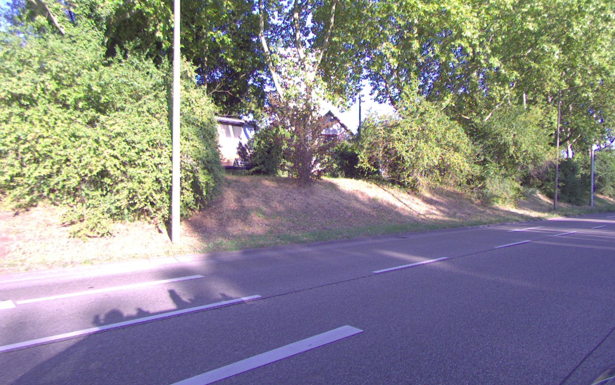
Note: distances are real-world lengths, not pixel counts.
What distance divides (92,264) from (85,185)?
537cm

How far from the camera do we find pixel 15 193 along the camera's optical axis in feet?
29.6

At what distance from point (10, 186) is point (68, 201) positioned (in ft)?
6.02

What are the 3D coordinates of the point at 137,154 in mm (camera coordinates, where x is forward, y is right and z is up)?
(10485, -4701, 995)

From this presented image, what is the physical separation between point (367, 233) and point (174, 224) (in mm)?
6993

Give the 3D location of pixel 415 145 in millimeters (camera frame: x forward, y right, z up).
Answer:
(22881, 6166, 2571)

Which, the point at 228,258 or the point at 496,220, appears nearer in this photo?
the point at 228,258

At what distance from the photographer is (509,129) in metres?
30.2

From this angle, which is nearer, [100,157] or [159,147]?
[100,157]

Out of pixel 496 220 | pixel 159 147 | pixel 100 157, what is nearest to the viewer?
pixel 100 157

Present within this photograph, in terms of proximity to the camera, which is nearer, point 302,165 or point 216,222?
point 216,222

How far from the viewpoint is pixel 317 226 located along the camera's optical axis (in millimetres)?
14977

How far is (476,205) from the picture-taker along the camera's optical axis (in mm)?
27694

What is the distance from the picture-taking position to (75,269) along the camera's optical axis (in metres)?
7.37

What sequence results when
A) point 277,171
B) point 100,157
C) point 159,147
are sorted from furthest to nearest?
1. point 277,171
2. point 159,147
3. point 100,157

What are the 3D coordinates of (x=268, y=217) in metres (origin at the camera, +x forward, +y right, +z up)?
(15.12, -1.54, -0.94)

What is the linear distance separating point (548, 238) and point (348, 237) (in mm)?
7038

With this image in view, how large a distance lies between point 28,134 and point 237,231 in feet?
20.6

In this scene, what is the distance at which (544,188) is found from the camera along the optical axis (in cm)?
4369

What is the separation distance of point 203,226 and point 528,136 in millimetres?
25860

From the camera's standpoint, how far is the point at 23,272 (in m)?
6.80

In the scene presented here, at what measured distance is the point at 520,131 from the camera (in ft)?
98.5

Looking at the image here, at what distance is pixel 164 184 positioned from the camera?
10498 millimetres
